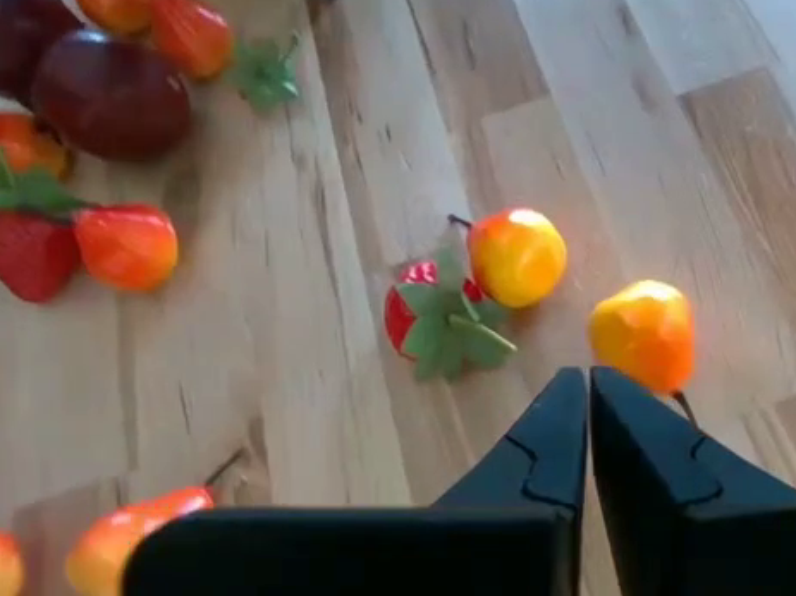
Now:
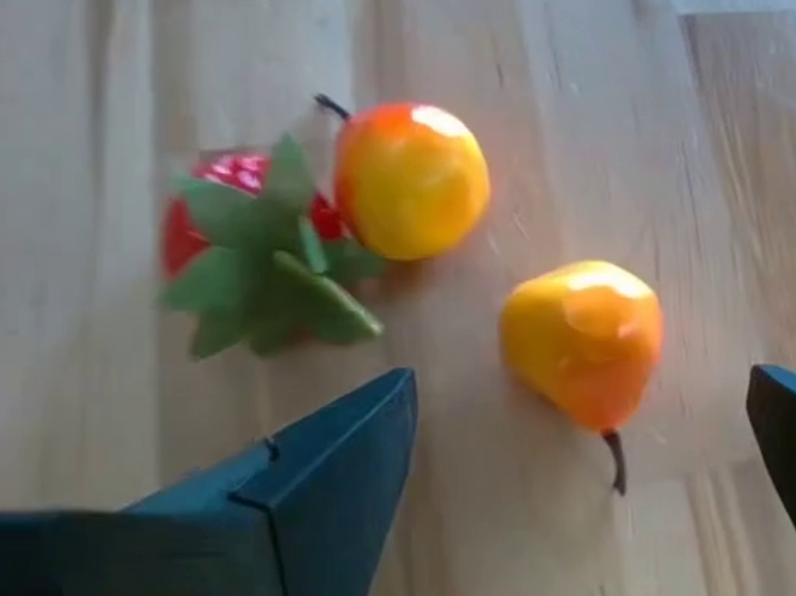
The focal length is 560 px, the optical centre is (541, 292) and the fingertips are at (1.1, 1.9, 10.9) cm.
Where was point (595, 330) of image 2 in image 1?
[646, 325]
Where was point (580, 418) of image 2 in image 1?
[653, 386]
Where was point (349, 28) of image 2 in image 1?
[459, 169]
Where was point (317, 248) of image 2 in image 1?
[471, 308]
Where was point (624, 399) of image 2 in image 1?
[677, 369]
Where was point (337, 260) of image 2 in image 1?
[483, 313]
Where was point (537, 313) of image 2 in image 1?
[609, 321]
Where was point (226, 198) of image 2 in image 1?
[419, 290]
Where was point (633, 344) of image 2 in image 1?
[673, 330]
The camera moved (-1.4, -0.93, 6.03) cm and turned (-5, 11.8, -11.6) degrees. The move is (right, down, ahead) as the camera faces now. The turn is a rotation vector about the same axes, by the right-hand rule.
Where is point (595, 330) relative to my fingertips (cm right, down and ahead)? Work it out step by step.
Same point in image 1: (646, 325)
Lens distortion: small
Without the rotation = (646, 325) rotated by (5, -11.8, 11.6) degrees = (526, 285)
Shift in x = 526 − 595 = -69 px
Pixels from centre = 526 − 541 = -15 px
Depth = (focal length × move right − pixels from centre × move ahead) / shift = (560 × (-1.4) − (-15) × 6.03) / (-69) = (-784 − (-90.45)) / (-69) = -693.55 / (-69) = 10.1 cm
Right of the camera = (x − centre x) × depth / focal length = (595 − 541) × 10.1 / 560 = 1.0 cm
Down from the camera = (y − centre y) × depth / focal length = (330 − 292) × 10.1 / 560 = 0.7 cm
From the fingertips = (right, down, depth) − fingertips = (1.0, 0.7, 10.1) − (1.1, 1.9, 10.9) = (-0.1, -1.2, -0.8) cm
Is that point where the fingertips would close? maybe
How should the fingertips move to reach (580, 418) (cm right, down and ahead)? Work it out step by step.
Same point in image 1: (653, 386)
Lens distortion: small
Without the rotation = (653, 386) rotated by (5, -11.8, 11.6) degrees = (521, 344)
Shift in y = 344 − 418 = -74 px
Pixels from centre = 344 − 292 = 52 px
Depth = (focal length × move down − pixels from centre × move ahead) / shift = (560 × (-0.93) − 52 × 6.03) / (-74) = (-520.8 − 313.56) / (-74) = -834.36 / (-74) = 11.3 cm
Right of the camera = (x − centre x) × depth / focal length = (580 − 541) × 11.3 / 560 = 0.8 cm
Down from the camera = (y − centre y) × depth / focal length = (418 − 292) × 11.3 / 560 = 2.5 cm
From the fingertips = (right, down, depth) − fingertips = (0.8, 2.5, 11.3) − (1.1, 1.9, 10.9) = (-0.3, 0.6, 0.4) cm
Is that point where the fingertips would close? yes
